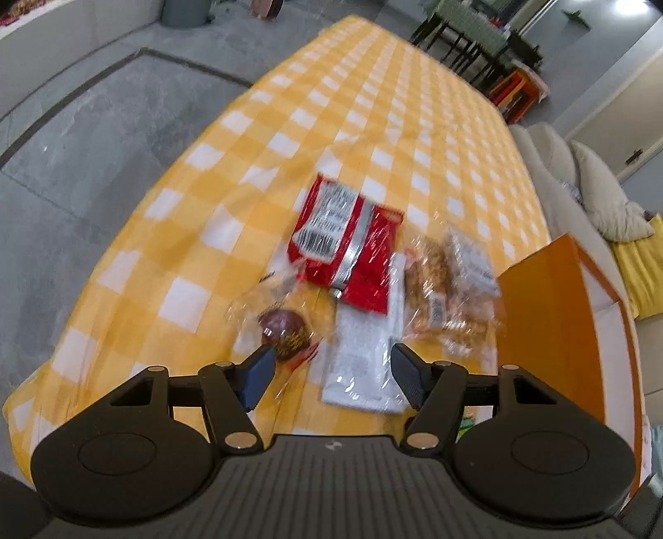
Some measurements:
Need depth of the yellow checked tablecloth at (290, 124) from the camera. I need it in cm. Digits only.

30.1

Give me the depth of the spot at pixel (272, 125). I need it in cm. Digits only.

28.9

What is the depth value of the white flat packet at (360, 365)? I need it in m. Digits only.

0.206

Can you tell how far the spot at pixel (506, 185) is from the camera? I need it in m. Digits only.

0.507

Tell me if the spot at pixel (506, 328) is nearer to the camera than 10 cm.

no

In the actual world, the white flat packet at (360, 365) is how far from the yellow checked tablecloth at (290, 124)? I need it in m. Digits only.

0.251

